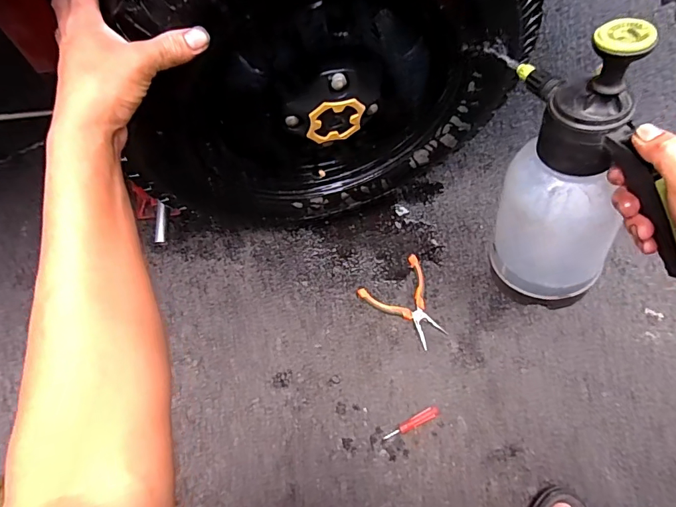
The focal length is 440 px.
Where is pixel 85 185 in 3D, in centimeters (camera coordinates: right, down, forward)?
(-17.1, -4.6, 29.6)

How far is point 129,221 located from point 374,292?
1.544 feet

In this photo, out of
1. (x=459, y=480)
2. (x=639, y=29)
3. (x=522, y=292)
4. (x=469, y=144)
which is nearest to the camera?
(x=639, y=29)

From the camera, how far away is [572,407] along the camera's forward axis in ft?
2.220

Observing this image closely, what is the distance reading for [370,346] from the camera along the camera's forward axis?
0.698 m

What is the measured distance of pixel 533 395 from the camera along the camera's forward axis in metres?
0.681

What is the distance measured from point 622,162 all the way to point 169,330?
631 mm

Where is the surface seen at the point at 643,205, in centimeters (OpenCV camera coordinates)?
(24.7, -3.9, 35.4)

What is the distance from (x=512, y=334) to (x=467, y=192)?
265mm

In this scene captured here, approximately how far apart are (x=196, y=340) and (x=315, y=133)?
0.377 meters

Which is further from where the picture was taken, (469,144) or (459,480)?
(469,144)

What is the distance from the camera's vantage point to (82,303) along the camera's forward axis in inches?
10.51

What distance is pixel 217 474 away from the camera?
0.623 metres

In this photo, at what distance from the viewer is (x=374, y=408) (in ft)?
2.173

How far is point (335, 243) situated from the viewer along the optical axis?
759 mm

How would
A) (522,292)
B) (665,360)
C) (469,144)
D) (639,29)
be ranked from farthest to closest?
(469,144), (665,360), (522,292), (639,29)

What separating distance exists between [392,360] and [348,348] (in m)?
0.072

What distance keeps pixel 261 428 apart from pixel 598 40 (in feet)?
1.992

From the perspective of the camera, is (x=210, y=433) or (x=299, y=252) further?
(x=299, y=252)

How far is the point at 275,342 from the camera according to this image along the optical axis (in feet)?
2.275

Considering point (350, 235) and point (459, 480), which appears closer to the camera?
point (459, 480)

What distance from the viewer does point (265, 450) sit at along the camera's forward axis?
0.635 metres

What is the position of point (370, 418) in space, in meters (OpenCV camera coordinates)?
(0.049, 0.248, 0.657)
